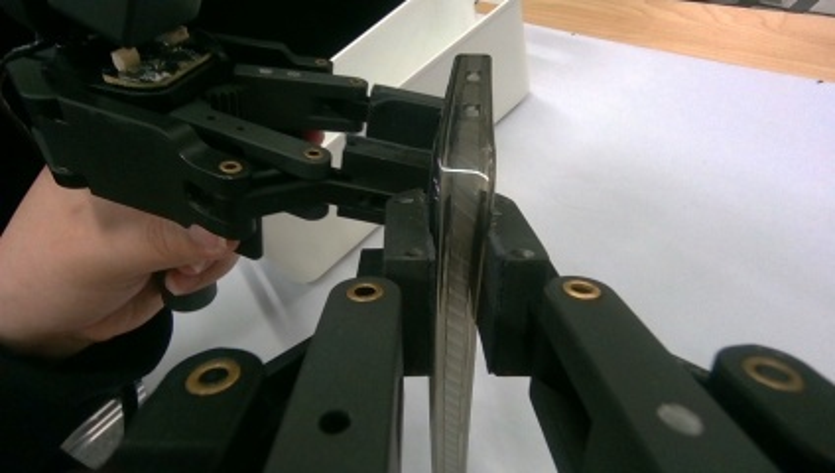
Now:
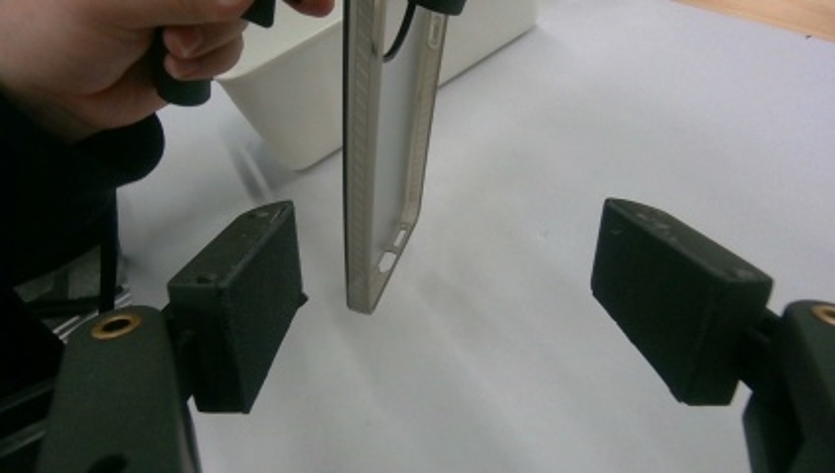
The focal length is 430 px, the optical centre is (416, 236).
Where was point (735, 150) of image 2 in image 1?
[764, 224]
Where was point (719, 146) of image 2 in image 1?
[746, 220]
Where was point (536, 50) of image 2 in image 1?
[534, 120]
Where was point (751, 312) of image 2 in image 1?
on the gripper
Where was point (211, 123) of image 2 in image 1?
hidden
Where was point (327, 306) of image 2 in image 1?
hidden
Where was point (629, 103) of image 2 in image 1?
[640, 175]
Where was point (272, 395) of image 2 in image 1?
out of view
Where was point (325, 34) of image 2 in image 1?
hidden
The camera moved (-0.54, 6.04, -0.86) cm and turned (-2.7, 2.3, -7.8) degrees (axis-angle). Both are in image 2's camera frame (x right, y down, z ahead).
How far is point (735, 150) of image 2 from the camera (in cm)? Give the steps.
Match in image 1: (764, 224)
Lens distortion: small
Without the rotation = (764, 224) rotated by (2.7, -2.3, 7.8) degrees = (736, 249)
Shift in y = 249 - 150 = 99 px
Pixels from centre = 249 - 236 = 13 px
Depth = (focal length * move down - pixels from centre * move ahead) / shift = (430 * 6.04 - 13 * (-0.86)) / 99 = (2597.2 - (-11.18)) / 99 = 2608.38 / 99 = 26.3 cm
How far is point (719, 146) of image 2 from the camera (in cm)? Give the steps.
Match in image 1: (746, 220)
Lens distortion: small
Without the rotation = (746, 220) rotated by (2.7, -2.3, 7.8) degrees = (720, 243)
Shift in y = 243 - 146 = 97 px
Pixels from centre = 243 - 236 = 7 px
Depth = (focal length * move down - pixels from centre * move ahead) / shift = (430 * 6.04 - 7 * (-0.86)) / 97 = (2597.2 - (-6.02)) / 97 = 2603.22 / 97 = 26.8 cm
